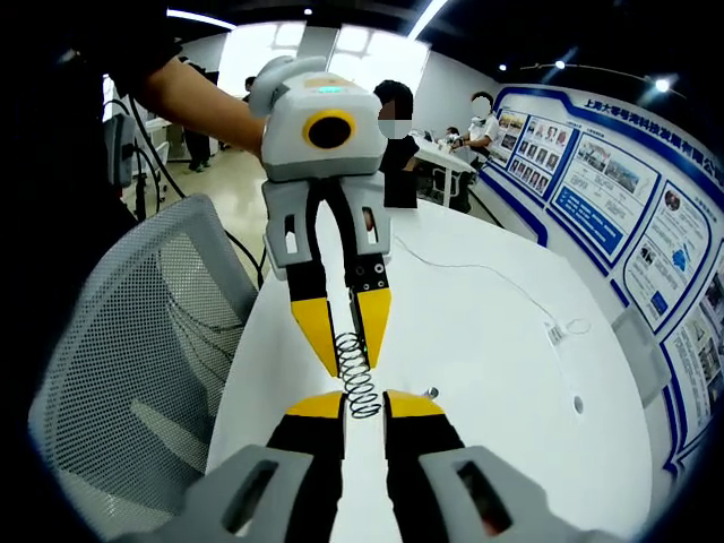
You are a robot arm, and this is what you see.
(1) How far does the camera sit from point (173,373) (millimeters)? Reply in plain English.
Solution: 188 mm from the camera.
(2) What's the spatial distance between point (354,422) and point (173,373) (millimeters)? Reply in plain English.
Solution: Close to 213 mm.
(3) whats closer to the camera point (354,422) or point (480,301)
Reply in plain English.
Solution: Point (354,422) is nearer.
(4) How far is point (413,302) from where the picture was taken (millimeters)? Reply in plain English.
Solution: 382 mm from the camera.
